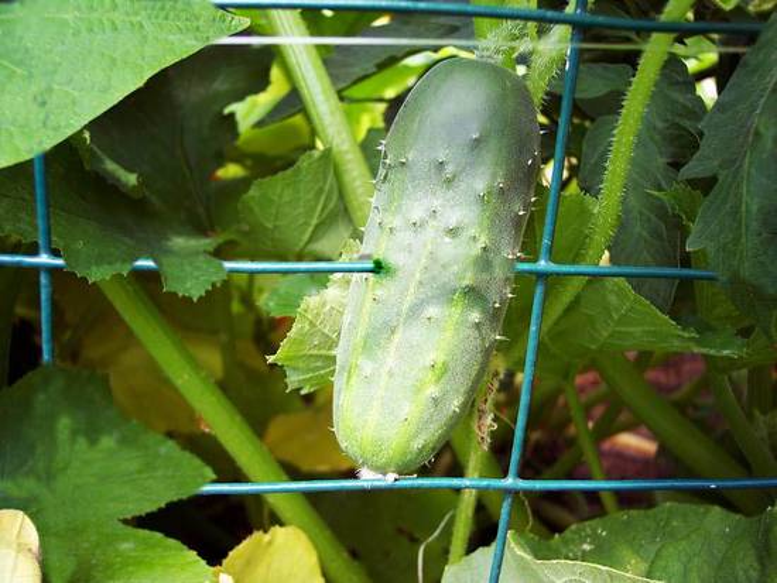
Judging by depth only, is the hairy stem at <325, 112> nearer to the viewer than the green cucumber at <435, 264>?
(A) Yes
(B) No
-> B
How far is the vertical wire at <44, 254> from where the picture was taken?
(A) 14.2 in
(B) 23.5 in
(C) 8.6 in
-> A
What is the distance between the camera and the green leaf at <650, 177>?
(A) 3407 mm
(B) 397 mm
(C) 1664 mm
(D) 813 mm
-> B
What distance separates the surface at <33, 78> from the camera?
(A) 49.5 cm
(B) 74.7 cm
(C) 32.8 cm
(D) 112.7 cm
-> C
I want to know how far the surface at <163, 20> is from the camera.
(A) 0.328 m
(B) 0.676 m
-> A
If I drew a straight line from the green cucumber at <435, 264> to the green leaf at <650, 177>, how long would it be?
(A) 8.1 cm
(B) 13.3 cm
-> A
